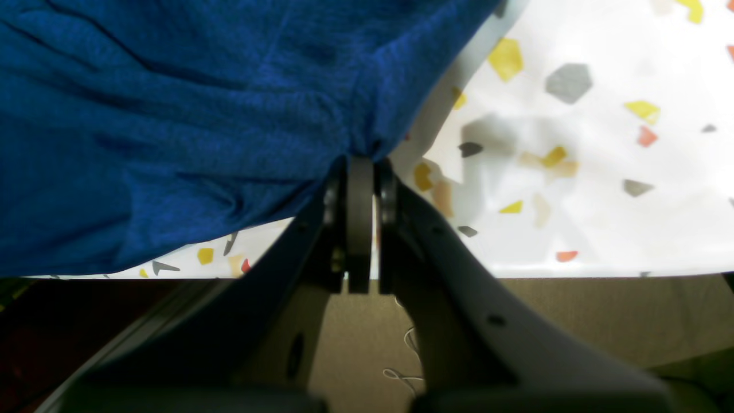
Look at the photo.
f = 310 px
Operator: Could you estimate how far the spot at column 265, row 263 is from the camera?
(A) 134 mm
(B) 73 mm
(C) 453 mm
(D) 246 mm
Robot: B
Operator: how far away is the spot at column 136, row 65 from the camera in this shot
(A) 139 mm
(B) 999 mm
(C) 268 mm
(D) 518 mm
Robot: A
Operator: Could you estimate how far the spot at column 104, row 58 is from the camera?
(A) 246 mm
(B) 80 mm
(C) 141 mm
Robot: C
